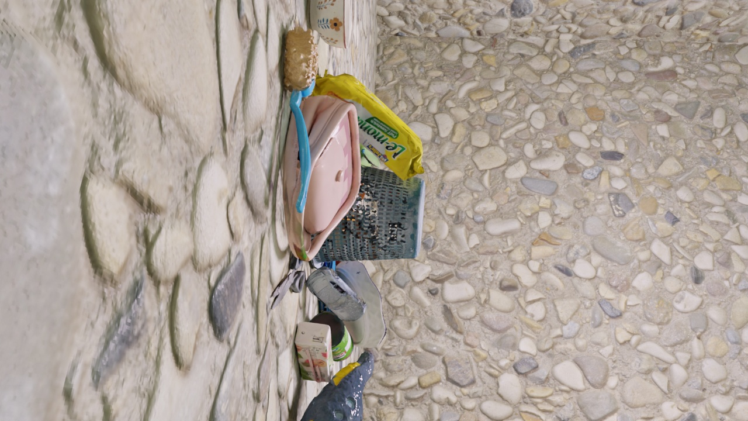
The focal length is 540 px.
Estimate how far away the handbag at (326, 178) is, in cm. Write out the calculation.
Opposite edges: (313, 95), (313, 258)
Real span across the view ≈ 23.5 cm
Span in the image = 258 - 95 = 163 px
Distance = focal length × real span / span in the image = 540 × 23.5 / 163 = 77.9 cm
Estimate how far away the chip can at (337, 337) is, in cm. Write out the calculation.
Opposite edges: (319, 312), (347, 357)
Real span across the view ≈ 10.6 cm
Span in the image = √((347 - 319)² + (357 - 312)²) = 53 px
Distance = focal length × real span / span in the image = 540 × 10.6 / 53 = 108.0 cm
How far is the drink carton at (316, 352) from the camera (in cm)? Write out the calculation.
Opposite edges: (311, 322), (317, 382)
Real span across the view ≈ 9.9 cm
Span in the image = √((317 - 311)² + (382 - 322)²) = 60 px
Distance = focal length × real span / span in the image = 540 × 9.9 / 60 = 89.1 cm
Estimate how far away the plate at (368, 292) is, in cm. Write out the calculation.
Opposite edges: (355, 261), (369, 348)
Real span across the view ≈ 19.6 cm
Span in the image = √((369 - 355)² + (348 - 261)²) = 88 px
Distance = focal length × real span / span in the image = 540 × 19.6 / 88 = 120.3 cm
